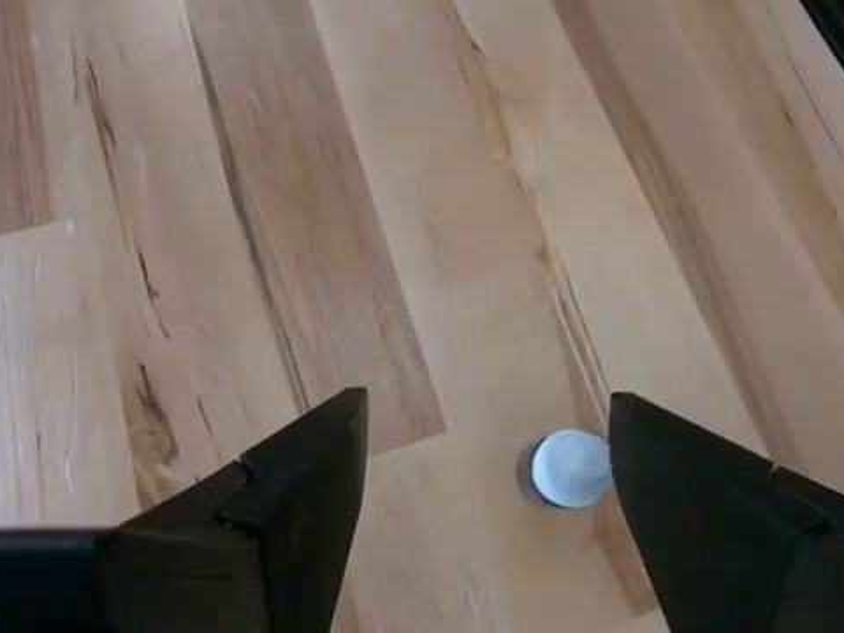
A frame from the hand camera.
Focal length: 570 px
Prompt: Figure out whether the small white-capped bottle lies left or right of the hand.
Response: right

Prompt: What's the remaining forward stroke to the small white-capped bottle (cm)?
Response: approx. 1.1 centimetres

